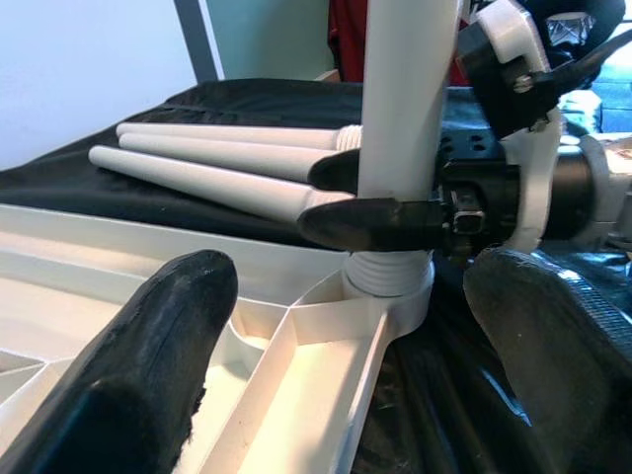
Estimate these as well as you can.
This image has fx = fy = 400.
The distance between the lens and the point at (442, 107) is 17.8 cm.
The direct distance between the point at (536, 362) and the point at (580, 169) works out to 14.0 cm.
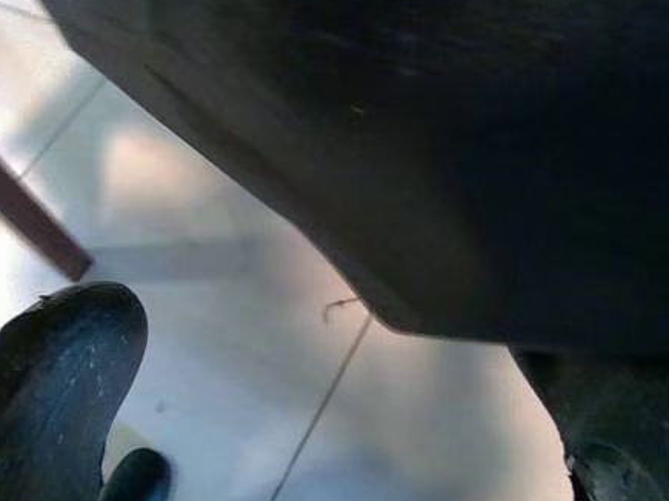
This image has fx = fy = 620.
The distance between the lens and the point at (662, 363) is 7.5 cm.
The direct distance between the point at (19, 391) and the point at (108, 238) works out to 80.6 cm.
